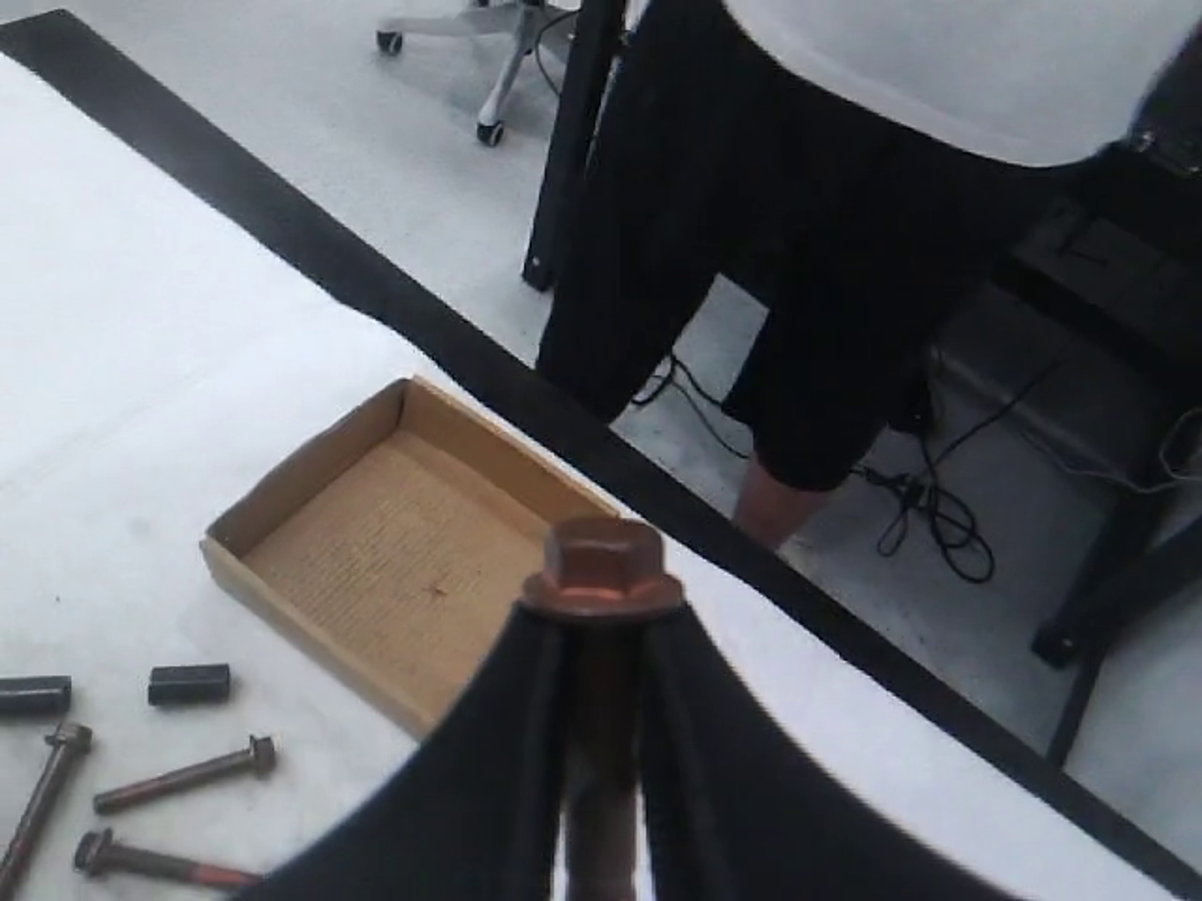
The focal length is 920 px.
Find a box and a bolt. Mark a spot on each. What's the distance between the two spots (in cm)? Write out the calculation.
Box: at (254, 517), depth ~ 47.8 cm
Bolt: at (601, 565), depth ~ 11.0 cm
Difference in the image plane ~ 18.4 cm
Depth difference = 47.8 - 11.0 = 36.8 cm
Total distance = sqrt(difference in the image plane**2 + depth difference**2) = sqrt(18.4**2 + 36.8**2) = 41.1 cm
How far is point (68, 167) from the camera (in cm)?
63.4
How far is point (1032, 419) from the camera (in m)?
1.709
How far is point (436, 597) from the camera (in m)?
0.496
